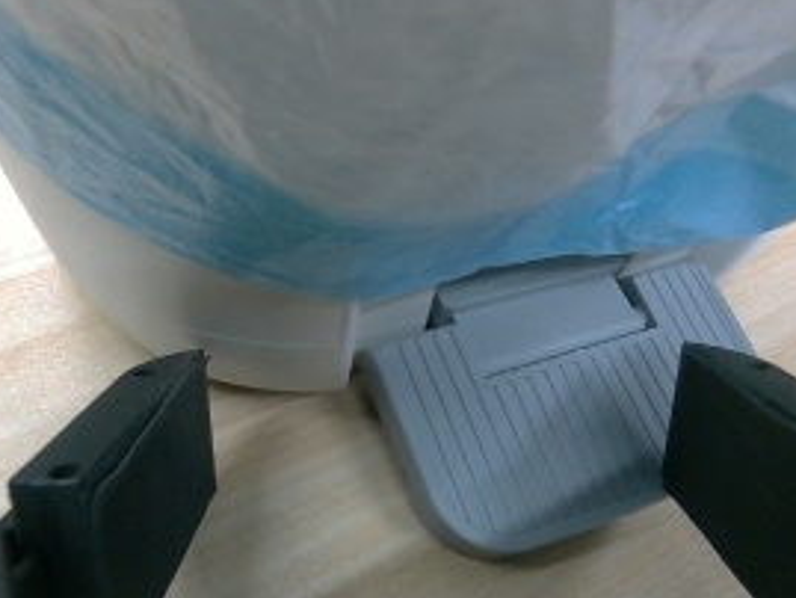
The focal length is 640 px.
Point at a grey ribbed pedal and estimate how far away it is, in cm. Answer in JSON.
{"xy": [522, 395], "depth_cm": 10.9}
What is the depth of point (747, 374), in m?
0.079
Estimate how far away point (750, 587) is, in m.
0.075
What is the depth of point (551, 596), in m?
0.105
